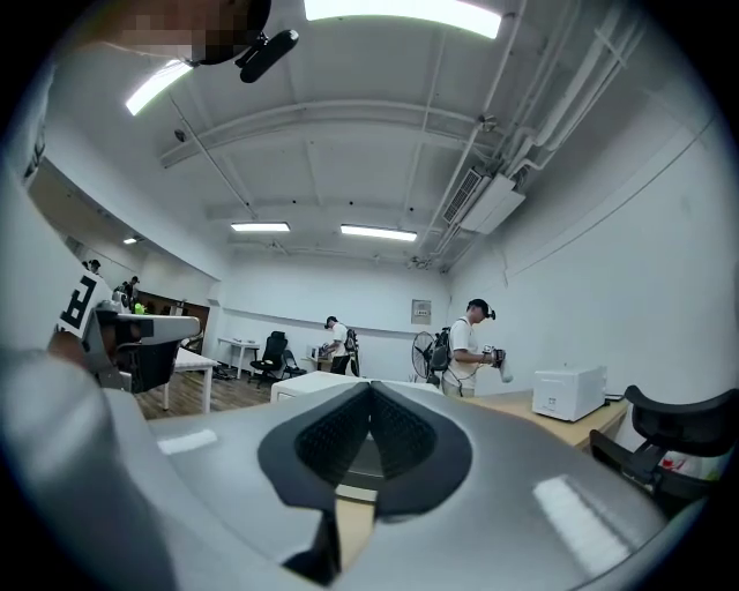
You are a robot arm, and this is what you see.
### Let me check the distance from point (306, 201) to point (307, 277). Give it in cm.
approx. 178.4 centimeters

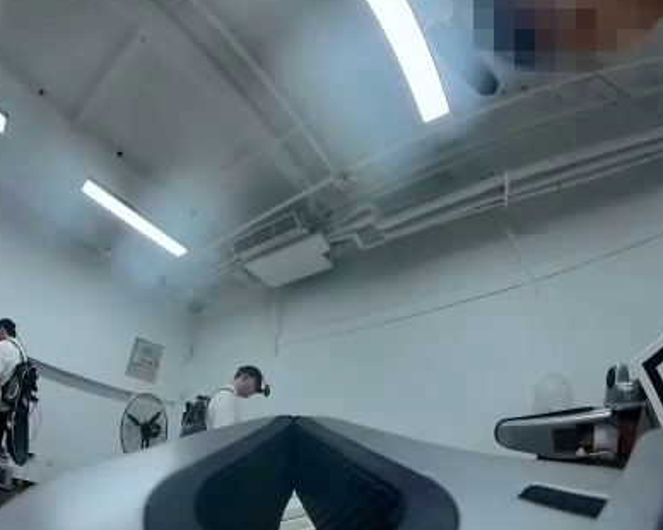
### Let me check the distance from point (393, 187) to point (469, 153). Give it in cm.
approx. 82.1 centimeters

